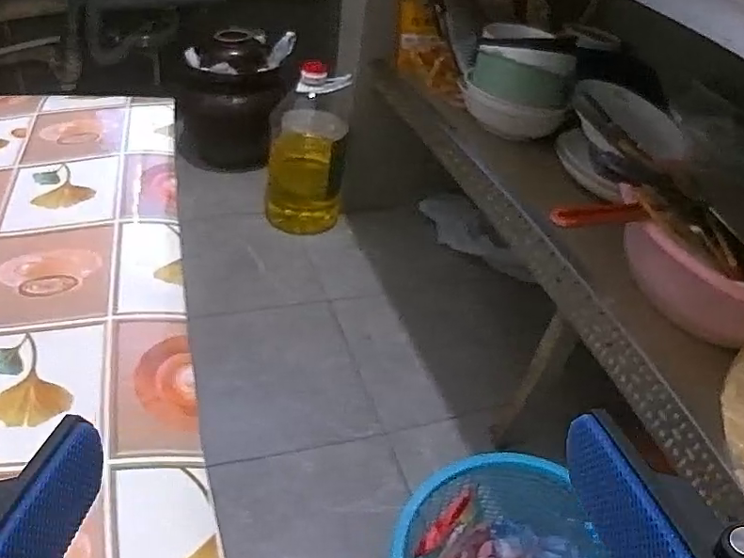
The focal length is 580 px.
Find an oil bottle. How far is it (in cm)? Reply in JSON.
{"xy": [303, 194], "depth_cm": 116.5}
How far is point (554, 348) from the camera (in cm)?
69.3
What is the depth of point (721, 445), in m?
0.419
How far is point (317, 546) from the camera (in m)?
0.693
